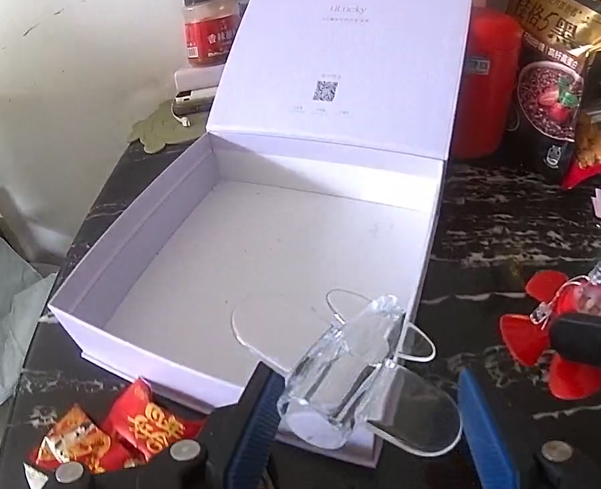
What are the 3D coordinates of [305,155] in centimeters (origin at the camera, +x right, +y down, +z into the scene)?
(0.3, -7.8, 35.6)

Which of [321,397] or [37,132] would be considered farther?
[37,132]

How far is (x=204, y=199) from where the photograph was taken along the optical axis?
0.390 metres

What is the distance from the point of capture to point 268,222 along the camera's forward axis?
0.355 meters

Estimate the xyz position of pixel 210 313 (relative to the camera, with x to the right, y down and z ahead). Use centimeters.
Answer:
(-6.6, 4.8, 28.9)

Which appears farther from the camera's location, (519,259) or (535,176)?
(535,176)

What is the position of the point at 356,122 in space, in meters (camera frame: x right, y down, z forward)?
(0.044, -0.102, 0.329)

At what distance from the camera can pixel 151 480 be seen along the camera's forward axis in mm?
67

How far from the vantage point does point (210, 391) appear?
20.4 cm

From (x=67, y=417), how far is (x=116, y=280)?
0.112 m

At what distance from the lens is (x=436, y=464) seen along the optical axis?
196 millimetres

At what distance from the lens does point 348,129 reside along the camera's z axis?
331mm

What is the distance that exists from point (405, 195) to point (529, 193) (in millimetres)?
135

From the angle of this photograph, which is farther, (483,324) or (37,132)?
(37,132)

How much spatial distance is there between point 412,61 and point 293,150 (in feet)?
0.424

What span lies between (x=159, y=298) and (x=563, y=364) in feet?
0.901

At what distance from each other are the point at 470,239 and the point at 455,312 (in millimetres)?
79

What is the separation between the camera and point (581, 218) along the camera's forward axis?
325mm

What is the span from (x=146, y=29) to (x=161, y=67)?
67mm

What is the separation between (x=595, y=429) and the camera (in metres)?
0.187

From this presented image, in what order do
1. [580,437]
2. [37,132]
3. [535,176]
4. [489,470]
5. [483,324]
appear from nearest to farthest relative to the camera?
[489,470] → [580,437] → [483,324] → [535,176] → [37,132]

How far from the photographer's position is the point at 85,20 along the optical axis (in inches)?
19.81

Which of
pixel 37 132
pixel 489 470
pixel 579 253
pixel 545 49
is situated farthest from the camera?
pixel 37 132
